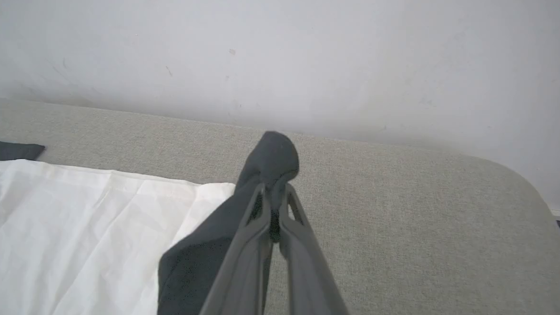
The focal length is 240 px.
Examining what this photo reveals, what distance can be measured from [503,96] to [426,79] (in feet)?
0.379

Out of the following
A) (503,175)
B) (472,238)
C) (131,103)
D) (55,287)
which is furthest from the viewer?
(131,103)

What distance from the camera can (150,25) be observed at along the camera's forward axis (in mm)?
319

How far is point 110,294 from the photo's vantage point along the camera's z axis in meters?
0.202

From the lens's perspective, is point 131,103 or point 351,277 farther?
point 131,103

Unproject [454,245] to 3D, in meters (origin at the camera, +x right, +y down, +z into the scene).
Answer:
(0.182, 0.092, 0.243)

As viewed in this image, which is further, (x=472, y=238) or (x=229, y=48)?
(x=229, y=48)

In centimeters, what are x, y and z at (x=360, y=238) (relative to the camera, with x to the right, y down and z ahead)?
(8.3, 8.4, 24.4)

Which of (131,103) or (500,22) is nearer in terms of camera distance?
(500,22)

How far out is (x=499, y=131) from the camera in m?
0.380

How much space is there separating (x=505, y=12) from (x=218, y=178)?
1.223ft

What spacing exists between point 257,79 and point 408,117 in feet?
0.836

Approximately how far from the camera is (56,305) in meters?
0.194

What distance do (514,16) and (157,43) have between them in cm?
44.9

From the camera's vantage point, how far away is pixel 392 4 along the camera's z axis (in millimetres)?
258

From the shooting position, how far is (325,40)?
0.996ft

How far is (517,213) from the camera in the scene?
0.273 meters

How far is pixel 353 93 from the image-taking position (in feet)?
1.199

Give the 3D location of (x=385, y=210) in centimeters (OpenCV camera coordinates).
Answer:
(11.8, 6.1, 26.6)

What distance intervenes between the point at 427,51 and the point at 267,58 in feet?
0.688

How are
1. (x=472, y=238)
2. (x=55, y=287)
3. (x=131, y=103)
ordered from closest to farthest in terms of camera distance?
(x=55, y=287) < (x=472, y=238) < (x=131, y=103)

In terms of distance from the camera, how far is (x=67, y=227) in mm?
241

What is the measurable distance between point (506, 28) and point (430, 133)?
184mm
